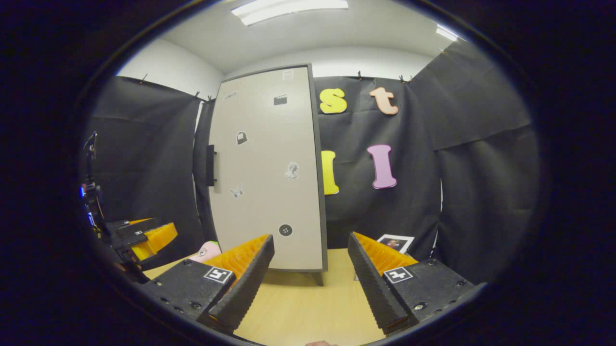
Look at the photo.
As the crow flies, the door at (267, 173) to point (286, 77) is 40.3cm.
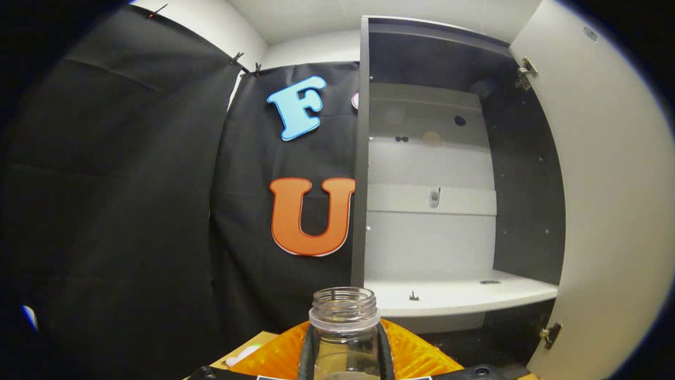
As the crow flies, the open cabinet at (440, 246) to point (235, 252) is 71.5cm.
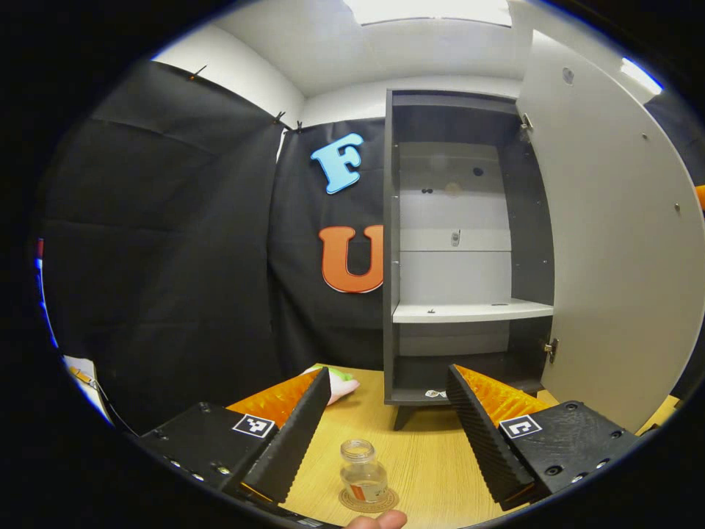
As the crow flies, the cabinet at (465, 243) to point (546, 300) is 33.8cm.
